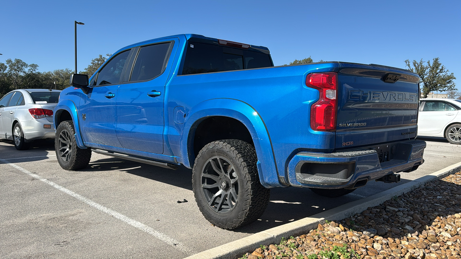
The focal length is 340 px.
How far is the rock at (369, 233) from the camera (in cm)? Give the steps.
Opposite edges: (362, 232), (376, 232)
Actual size ~ 14.4 cm
Apparent size = 376 - 362 = 14 px
Distance = focal length * actual size / apparent size = 340 * 14.4 / 14 = 349.7 cm
